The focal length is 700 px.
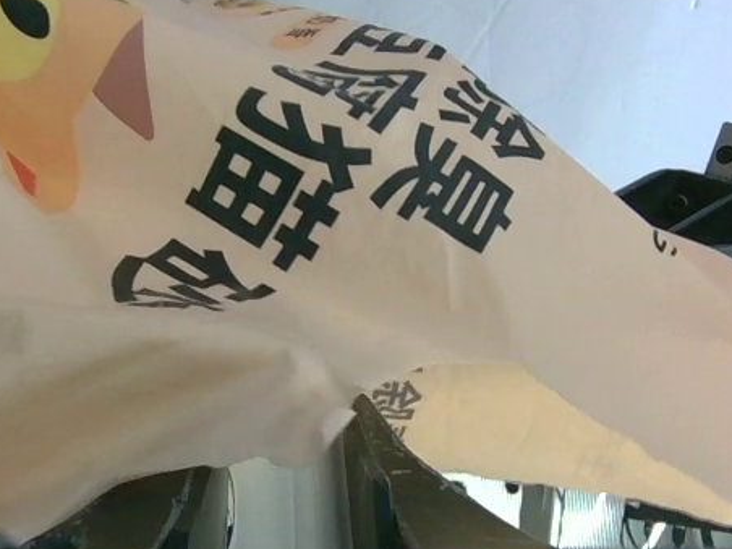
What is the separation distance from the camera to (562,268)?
0.147m

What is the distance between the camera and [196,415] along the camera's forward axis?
112 mm

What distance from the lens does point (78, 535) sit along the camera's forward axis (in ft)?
0.228

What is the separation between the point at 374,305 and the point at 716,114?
19.65 inches

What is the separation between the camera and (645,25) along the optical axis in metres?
0.506

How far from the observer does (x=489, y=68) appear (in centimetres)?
53.6

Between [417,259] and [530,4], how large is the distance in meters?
0.420

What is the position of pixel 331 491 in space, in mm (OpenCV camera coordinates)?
(-6, 38, 120)

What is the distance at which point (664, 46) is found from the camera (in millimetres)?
515

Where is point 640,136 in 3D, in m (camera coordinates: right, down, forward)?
(0.208, -0.105, 0.564)

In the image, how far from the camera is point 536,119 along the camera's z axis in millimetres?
561

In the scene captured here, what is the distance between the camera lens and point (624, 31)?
51.1 centimetres

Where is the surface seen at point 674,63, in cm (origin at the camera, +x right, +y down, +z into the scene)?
(21.5, -14.8, 52.3)

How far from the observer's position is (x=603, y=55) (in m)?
0.524
